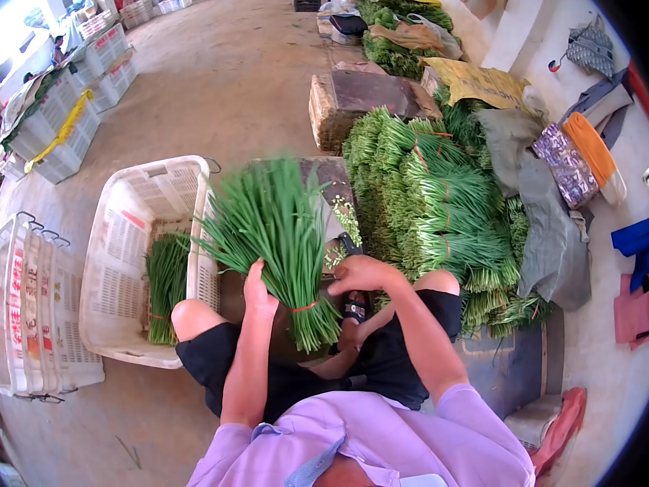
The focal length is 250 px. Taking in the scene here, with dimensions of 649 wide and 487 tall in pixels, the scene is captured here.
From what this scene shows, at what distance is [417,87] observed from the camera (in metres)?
1.123

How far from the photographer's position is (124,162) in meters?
1.112

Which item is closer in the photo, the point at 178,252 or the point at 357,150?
the point at 178,252

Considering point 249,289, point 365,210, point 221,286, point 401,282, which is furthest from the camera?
point 365,210

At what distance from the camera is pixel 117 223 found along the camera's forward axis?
0.733 meters

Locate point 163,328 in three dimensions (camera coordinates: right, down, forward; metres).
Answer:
(-0.592, 0.322, 0.747)

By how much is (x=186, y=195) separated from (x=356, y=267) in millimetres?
770

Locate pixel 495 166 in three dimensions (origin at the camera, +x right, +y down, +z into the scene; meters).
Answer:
(0.720, -0.314, 0.823)

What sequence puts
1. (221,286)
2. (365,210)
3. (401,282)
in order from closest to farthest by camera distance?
(401,282), (221,286), (365,210)

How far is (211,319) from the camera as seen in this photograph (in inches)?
18.50

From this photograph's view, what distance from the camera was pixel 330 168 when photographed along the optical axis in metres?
0.840

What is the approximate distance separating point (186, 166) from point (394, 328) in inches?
32.33

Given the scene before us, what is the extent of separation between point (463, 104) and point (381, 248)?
84.3cm

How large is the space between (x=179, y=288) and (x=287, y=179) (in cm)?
65.8

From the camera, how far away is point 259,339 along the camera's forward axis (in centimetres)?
46.4

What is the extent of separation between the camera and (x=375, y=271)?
0.464 meters

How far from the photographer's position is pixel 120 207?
0.743 metres

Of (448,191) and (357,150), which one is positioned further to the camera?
(357,150)

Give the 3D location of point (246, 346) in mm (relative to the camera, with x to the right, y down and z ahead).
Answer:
(-151, 206, 447)

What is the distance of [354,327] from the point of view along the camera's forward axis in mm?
802

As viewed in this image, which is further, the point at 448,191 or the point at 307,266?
the point at 448,191

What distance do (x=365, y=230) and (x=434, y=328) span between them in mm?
668

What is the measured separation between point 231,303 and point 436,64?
1480 millimetres
